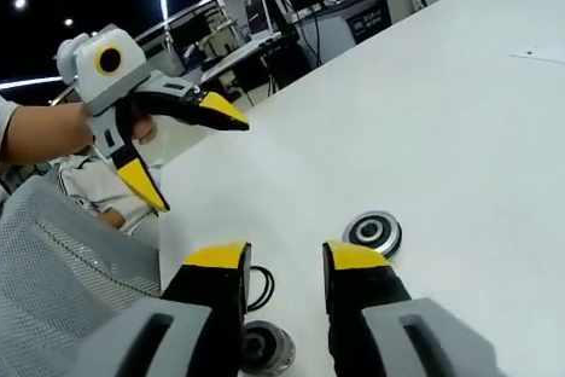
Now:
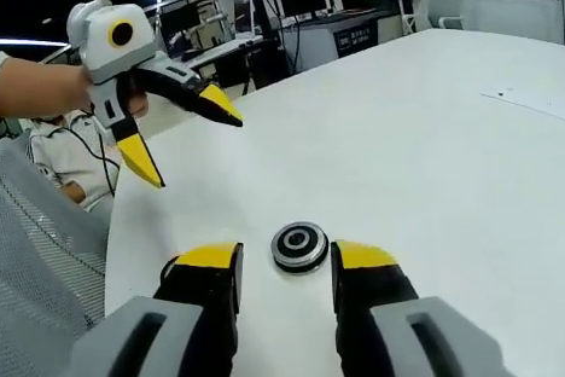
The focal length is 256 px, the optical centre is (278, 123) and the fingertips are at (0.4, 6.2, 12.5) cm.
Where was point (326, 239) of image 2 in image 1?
[399, 228]
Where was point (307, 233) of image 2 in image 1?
[379, 223]
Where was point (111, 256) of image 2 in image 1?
[163, 277]
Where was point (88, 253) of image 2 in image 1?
[137, 277]
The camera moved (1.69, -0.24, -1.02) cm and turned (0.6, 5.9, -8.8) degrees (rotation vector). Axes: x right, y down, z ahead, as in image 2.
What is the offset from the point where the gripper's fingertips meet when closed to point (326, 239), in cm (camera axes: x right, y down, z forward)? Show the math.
Same point in image 1: (399, 228)
Lens distortion: too large to triangulate
Depth ≈ 18.0 cm
Right of the camera ≈ 3.7 cm
Down from the camera ≈ 9.0 cm
From the fingertips = (right, down, depth) - fingertips = (3.7, 9.0, 18.0) - (0.4, 6.2, 12.5) = (3.3, 2.8, 5.5) cm
Would closing now pinch that exact spot? no
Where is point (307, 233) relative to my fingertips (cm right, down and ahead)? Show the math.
Same point in image 1: (379, 223)
Lens distortion: too large to triangulate
Depth ≈ 18.0 cm
Right of the camera ≈ 2.2 cm
Down from the camera ≈ 8.4 cm
From the fingertips = (right, down, depth) - fingertips = (2.2, 8.4, 18.0) - (0.4, 6.2, 12.5) = (1.8, 2.2, 5.5) cm
Would closing now pinch that exact spot? no
